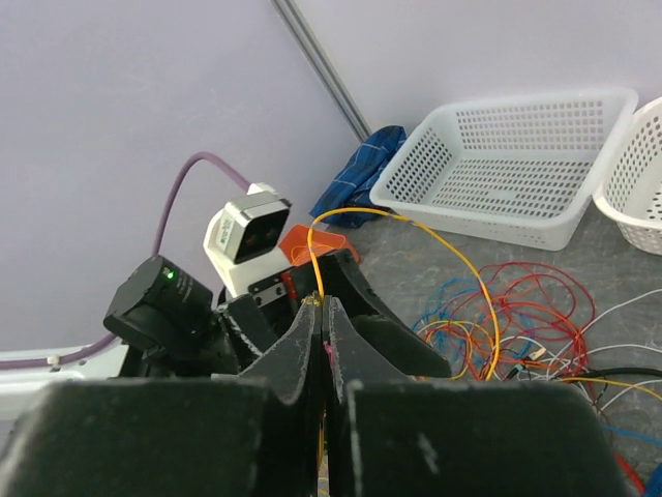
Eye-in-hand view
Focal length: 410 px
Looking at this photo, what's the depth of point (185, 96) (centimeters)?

75.7 cm

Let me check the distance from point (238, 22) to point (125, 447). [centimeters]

90.4 cm

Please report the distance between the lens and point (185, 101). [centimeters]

75.9 cm

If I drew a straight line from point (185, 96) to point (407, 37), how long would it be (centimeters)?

42.3 cm

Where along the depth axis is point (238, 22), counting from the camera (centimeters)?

79.0 cm

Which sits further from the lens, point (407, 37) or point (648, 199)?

Point (407, 37)

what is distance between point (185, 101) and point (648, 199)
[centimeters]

76.4 cm

